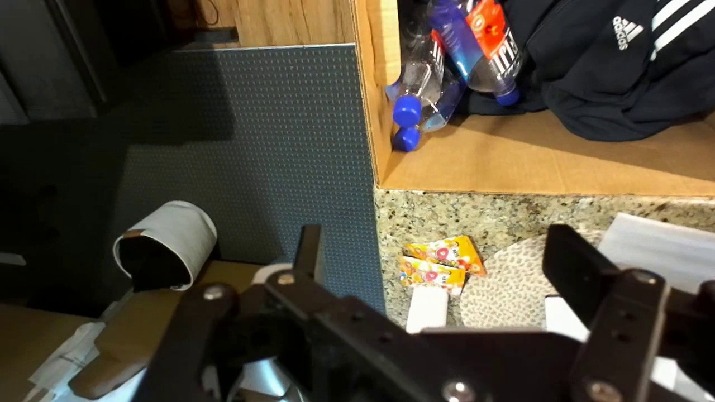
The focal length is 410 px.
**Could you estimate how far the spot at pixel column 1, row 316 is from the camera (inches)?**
That's 100 in.

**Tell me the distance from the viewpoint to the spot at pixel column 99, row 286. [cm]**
It's 268 cm away.

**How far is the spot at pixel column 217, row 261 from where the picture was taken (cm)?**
Depth: 217 cm.

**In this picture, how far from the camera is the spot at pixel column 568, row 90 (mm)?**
Close to 484 mm.

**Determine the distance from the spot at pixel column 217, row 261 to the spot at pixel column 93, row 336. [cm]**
Roughly 86 cm in a straight line.

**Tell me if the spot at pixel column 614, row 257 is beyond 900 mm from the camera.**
no

